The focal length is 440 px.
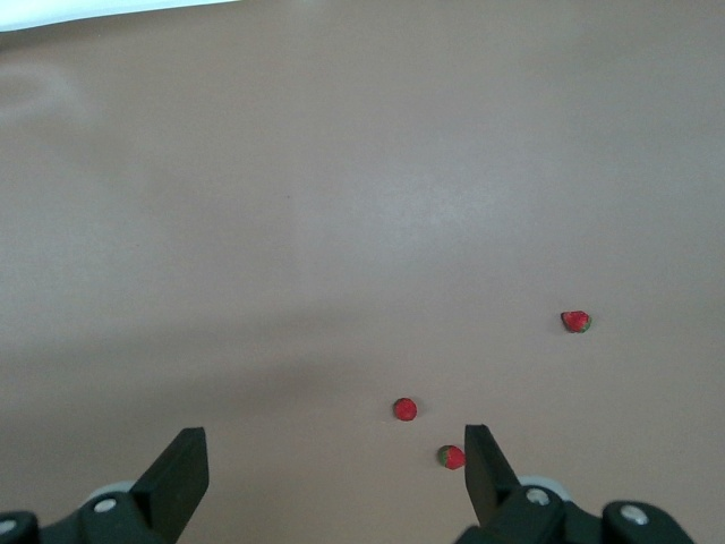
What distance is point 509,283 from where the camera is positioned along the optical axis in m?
0.639

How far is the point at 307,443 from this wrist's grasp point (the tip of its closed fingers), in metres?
0.528

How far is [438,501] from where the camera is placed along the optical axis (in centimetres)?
65.7

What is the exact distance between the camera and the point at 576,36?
62.0 centimetres

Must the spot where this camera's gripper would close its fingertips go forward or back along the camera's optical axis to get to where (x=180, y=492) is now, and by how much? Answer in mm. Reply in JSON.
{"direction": "back", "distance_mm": 34}

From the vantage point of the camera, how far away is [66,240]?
0.630 meters

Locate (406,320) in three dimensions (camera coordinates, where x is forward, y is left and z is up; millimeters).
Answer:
(641, -59, -68)

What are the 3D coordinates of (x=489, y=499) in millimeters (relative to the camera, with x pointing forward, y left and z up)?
(119, -34, -61)

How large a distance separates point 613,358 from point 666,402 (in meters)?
0.107

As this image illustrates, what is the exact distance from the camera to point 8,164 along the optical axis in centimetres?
62.3

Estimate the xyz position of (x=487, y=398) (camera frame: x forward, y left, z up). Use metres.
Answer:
(0.648, -0.181, -0.185)

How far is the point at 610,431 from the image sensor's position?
0.652m

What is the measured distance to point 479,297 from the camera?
2.099 ft

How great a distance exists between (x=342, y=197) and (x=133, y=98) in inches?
13.03

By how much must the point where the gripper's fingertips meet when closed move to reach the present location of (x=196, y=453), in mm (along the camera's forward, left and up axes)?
(-21, 45, 1)

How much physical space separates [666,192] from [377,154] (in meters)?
0.423

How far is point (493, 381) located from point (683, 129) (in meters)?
0.455

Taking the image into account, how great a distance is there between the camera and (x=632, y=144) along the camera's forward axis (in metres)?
0.627

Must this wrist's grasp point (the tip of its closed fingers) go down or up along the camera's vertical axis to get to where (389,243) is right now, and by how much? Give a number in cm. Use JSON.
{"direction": "up", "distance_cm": 10.4}

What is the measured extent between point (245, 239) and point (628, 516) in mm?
593

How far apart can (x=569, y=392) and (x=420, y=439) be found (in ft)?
0.760

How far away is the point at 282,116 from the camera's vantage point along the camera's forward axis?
623 millimetres
